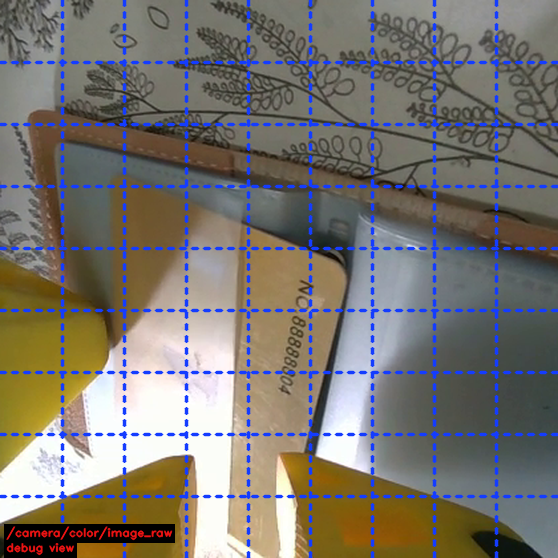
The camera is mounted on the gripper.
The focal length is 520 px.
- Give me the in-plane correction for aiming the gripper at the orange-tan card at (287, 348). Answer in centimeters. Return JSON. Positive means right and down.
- {"right_cm": 1.0, "down_cm": -1.9}
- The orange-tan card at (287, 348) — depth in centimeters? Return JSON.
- {"estimate_cm": 9.8}
